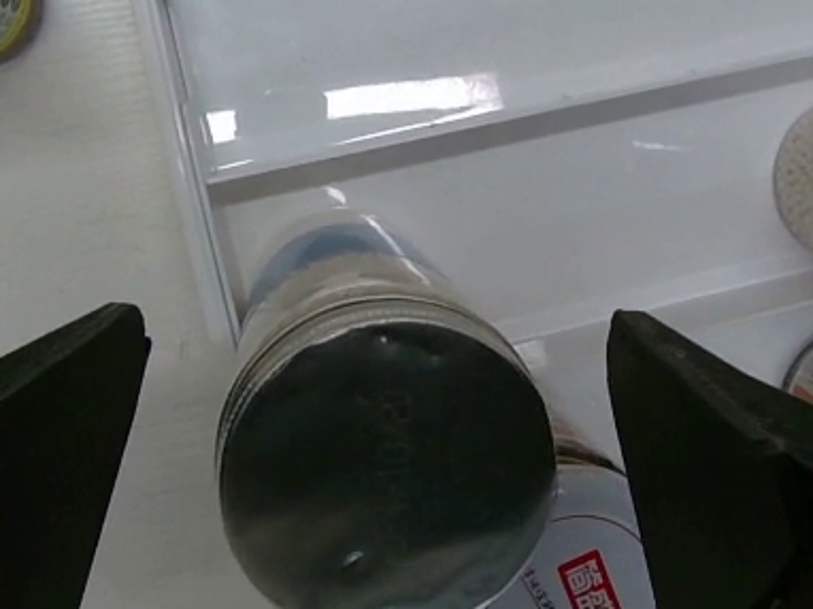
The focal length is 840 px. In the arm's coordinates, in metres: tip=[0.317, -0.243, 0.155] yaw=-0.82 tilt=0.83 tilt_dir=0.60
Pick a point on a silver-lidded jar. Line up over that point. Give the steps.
Silver-lidded jar: at (386, 448)
Going straight down, the gripper lands at: (371, 327)
Error right in the picture: about 0.001 m
Error up in the picture: about -0.017 m
Picture right, in the arm's axes = (cos(yaw), sin(yaw)) = (cos(-0.82), sin(-0.82)) = (0.682, -0.731)
Picture up, in the arm's axes = (-sin(yaw), cos(yaw)) = (0.731, 0.682)
Move = error right * picture right + error up * picture up = 0.001 * (0.682, -0.731) + (-0.017) * (0.731, 0.682) = (-0.012, -0.012) m
Goal = tip + move = (0.317, -0.243) + (-0.012, -0.012) = (0.305, -0.255) m
Length of the move = sqrt((-0.012)^2 + (-0.012)^2) = 0.017 m
Already lined up (within 0.02 m)? 0.017 < 0.02, so yes
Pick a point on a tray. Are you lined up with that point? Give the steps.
Tray: at (537, 39)
Going straight down, the gripper lands at: (371, 327)
Error right in the picture: about 0.072 m
Error up in the picture: about 0.075 m
Picture right, in the arm's axes = (cos(yaw), sin(yaw)) = (cos(-0.82), sin(-0.82)) = (0.682, -0.731)
Picture up, in the arm's axes = (-sin(yaw), cos(yaw)) = (0.731, 0.682)
Move = error right * picture right + error up * picture up = 0.072 * (0.682, -0.731) + 0.075 * (0.731, 0.682) = (0.104, -0.001) m
Goal = tip + move = (0.317, -0.243) + (0.104, -0.001) = (0.421, -0.244) m
Length of the move = sqrt(0.104^2 + (-0.001)^2) = 0.104 m
Lined up (within 0.02 m)? 0.104 >= 0.02, so no
